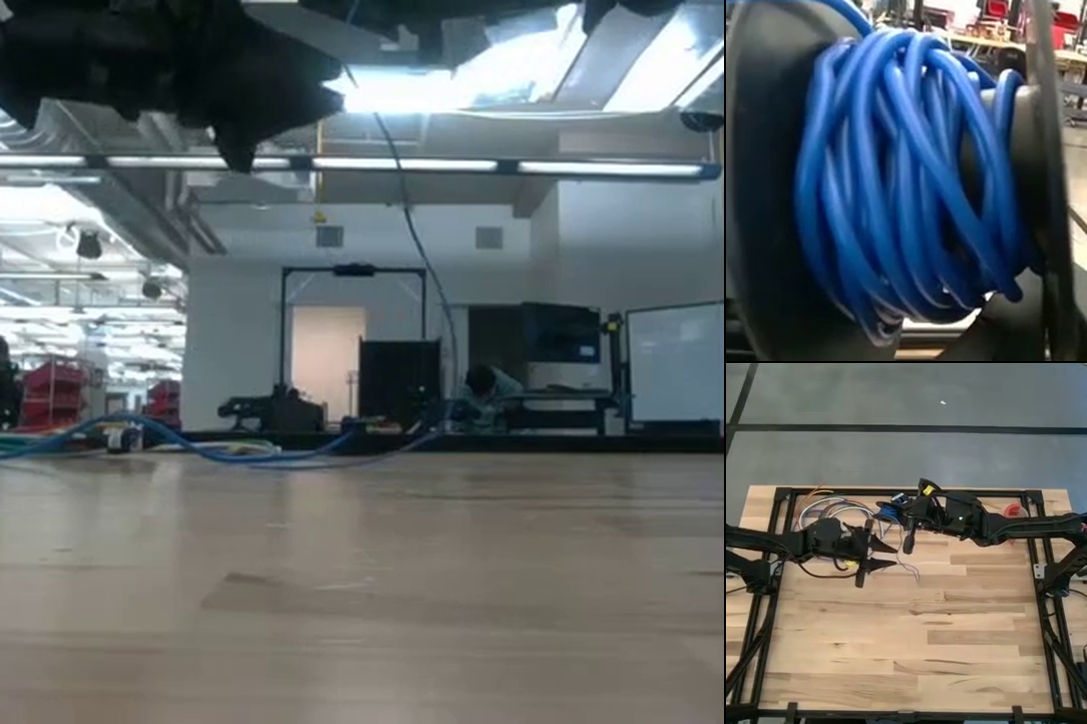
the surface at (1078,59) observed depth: 4.382 m
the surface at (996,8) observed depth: 4.895 m
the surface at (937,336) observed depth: 0.597 m
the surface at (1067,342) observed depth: 0.067 m
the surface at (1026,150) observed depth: 0.084 m
